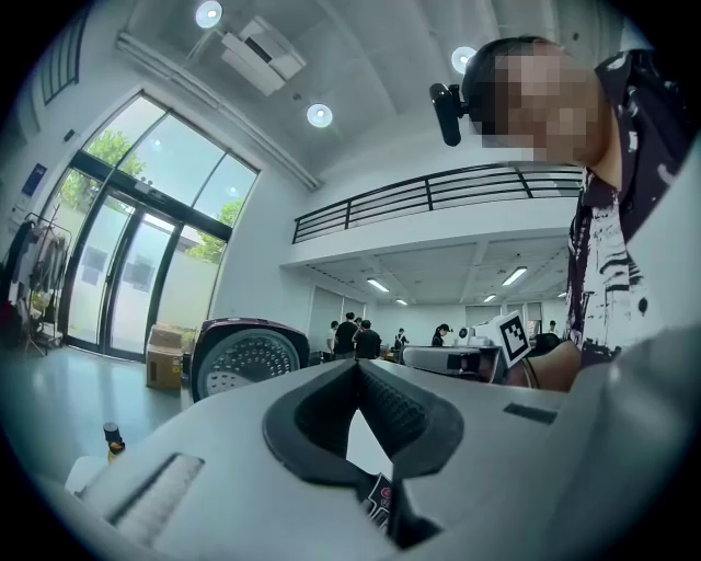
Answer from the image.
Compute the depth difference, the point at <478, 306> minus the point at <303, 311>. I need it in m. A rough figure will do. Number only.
1.2
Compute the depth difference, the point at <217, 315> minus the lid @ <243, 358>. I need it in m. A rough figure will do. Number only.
2.1
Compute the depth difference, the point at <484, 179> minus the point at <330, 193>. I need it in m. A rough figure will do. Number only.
-1.8
